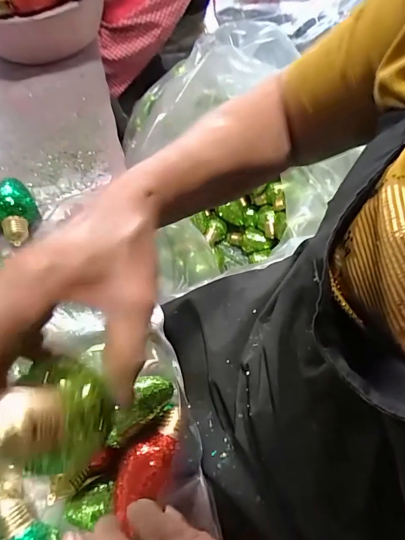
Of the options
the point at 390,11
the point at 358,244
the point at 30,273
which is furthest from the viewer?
the point at 390,11

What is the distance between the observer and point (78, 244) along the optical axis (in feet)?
0.58

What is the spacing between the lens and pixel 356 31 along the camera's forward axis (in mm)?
234

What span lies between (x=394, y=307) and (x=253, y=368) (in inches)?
8.22

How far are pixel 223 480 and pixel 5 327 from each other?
303mm

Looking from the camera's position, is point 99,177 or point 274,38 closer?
point 99,177

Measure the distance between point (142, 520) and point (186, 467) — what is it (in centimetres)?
17.3

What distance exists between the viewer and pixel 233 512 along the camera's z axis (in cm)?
34.7

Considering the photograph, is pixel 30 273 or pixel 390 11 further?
pixel 390 11

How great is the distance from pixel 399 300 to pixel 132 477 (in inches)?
8.96

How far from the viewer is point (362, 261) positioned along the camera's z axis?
0.594 ft

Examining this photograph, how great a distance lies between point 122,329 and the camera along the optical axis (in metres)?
0.18

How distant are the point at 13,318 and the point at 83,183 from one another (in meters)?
0.41

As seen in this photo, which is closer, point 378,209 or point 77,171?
point 378,209

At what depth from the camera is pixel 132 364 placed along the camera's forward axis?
186 millimetres

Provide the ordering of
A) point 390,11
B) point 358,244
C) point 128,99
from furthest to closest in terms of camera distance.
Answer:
point 128,99, point 390,11, point 358,244

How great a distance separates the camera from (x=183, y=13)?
36.20 inches

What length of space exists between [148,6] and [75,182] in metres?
0.59

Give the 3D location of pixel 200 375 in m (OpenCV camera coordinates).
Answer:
(-0.002, 0.123, 0.437)

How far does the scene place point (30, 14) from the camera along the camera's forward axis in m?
0.57

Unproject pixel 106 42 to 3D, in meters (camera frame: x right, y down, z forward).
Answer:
(-0.225, -0.536, 0.918)

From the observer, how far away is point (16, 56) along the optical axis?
26.07 inches

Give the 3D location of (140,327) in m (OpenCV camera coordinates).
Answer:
(-0.030, 0.029, 0.187)
